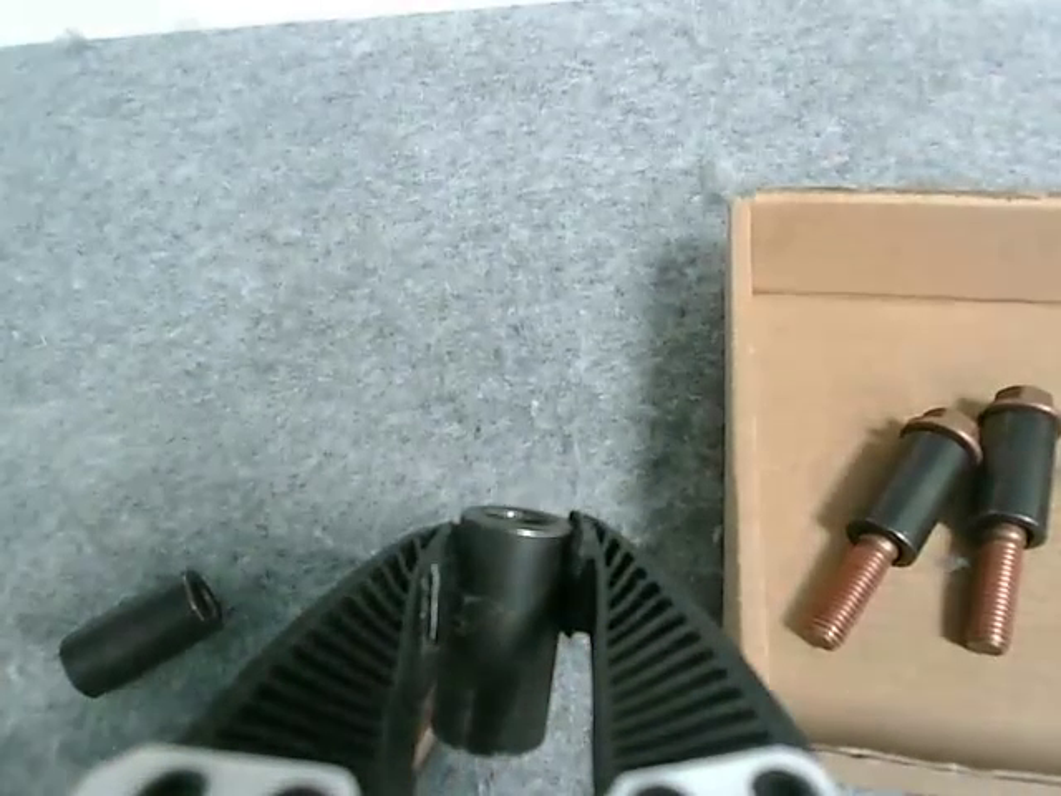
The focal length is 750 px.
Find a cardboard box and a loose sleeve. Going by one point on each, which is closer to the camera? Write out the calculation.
Cardboard box: pixel (861, 249), depth: about 23.2 cm
Loose sleeve: pixel (141, 634), depth: about 18.6 cm
Compare the depths: 18.6 < 23.2
Closer: loose sleeve
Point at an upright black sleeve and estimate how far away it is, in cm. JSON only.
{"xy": [496, 647], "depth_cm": 11.7}
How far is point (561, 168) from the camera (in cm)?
29.7
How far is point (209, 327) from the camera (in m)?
0.261
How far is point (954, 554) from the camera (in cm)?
19.4
